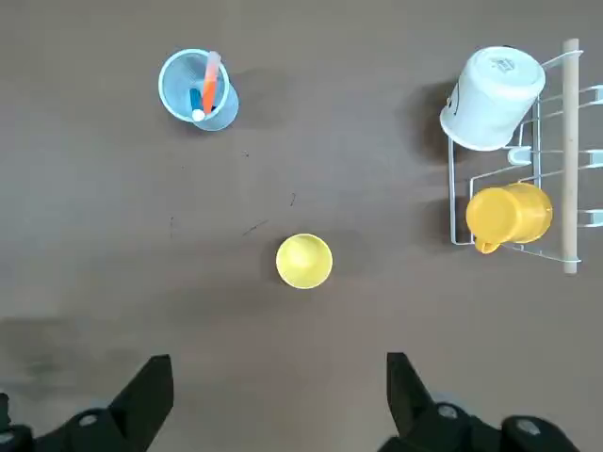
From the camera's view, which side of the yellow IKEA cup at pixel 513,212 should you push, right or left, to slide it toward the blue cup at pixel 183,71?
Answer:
right
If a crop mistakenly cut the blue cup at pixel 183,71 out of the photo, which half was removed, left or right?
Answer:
left
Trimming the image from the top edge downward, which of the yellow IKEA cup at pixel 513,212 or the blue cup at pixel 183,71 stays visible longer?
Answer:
the yellow IKEA cup
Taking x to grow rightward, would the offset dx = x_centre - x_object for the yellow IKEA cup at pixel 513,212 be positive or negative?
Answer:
negative
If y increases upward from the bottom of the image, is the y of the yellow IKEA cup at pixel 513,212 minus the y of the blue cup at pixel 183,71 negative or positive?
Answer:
negative
